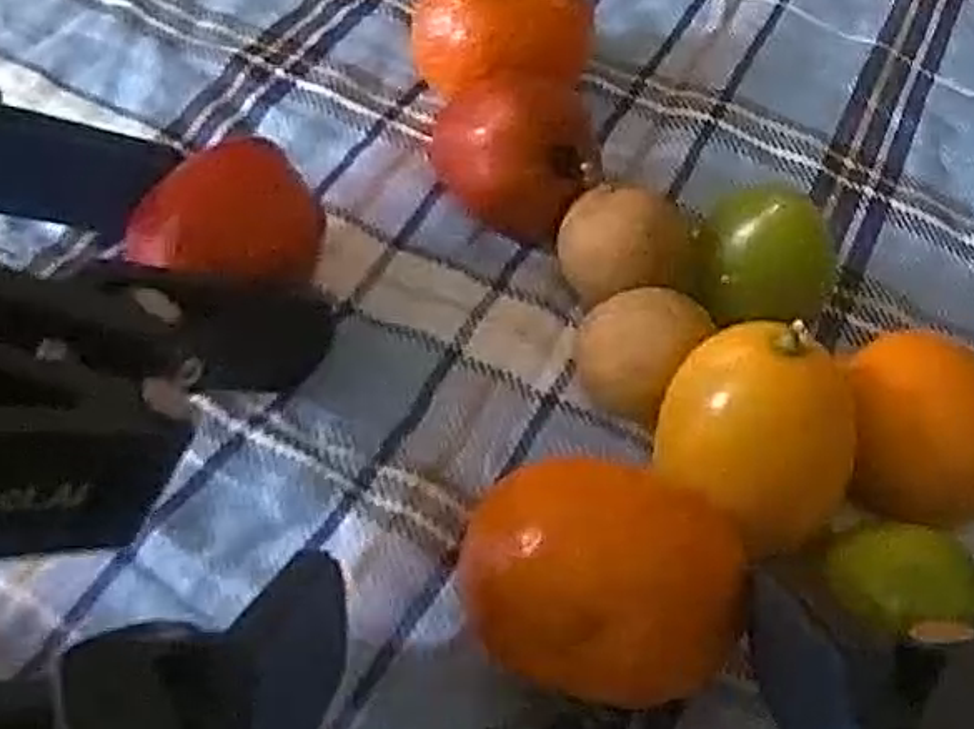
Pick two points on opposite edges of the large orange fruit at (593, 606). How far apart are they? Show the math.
True size ≈ 3.1 cm
Opposite edges: (568, 694), (636, 466)
Apparent size = √((636 - 568)² + (694 - 466)²) = 238 px
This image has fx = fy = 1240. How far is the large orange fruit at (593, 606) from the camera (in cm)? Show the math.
Depth = focal length · true size / apparent size = 1240 · 3.1 / 238 = 16.2 cm
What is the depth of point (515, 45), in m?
0.240
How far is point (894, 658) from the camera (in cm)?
9.3
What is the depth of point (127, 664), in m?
0.085
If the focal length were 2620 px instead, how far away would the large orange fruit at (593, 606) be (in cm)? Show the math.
Depth = focal length · true size / apparent size = 2620 · 3.1 / 238 = 34.1 cm
